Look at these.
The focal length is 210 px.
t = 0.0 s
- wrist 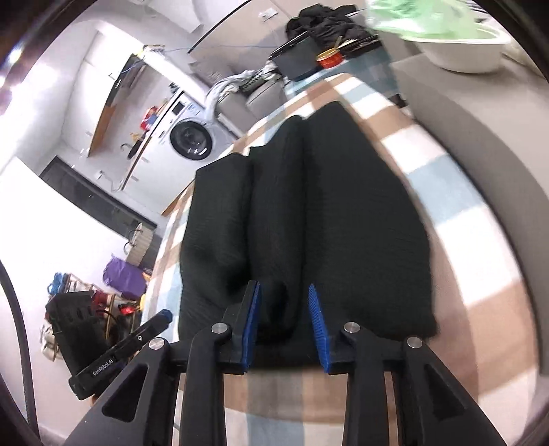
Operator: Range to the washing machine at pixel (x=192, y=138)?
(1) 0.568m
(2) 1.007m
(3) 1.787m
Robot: 3
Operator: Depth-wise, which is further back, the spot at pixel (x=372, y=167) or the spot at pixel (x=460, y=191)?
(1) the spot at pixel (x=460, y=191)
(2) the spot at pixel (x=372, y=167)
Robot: 2
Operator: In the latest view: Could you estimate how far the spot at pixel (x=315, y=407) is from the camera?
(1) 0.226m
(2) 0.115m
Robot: 2
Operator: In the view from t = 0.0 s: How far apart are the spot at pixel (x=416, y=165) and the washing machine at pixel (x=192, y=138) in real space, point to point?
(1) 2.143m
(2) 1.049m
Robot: 1
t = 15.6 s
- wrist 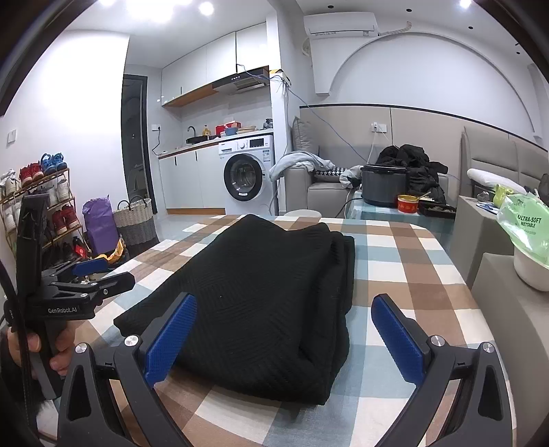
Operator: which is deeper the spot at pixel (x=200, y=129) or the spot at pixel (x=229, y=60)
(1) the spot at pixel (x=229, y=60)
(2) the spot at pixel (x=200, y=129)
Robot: 2
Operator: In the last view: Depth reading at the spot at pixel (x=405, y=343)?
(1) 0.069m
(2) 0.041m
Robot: 1
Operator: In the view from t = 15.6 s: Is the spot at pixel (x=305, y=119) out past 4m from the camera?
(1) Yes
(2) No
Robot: 2
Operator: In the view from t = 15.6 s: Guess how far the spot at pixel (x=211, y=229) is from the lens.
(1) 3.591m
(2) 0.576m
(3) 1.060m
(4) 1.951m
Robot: 2
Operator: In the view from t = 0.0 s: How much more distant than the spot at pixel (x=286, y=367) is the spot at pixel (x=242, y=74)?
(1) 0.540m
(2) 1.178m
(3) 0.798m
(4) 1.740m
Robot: 2
